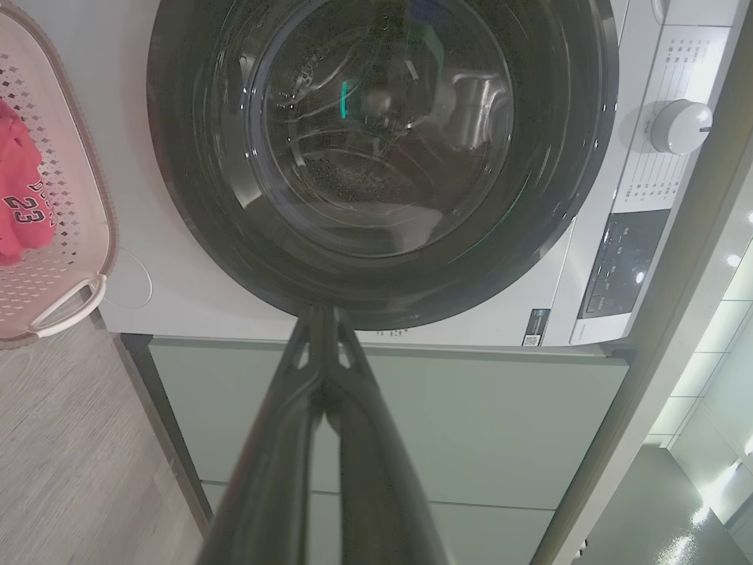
**How far should the jaws open to grab the white dial at (682, 126) in cm? No need to be exact. Just the number.**
6

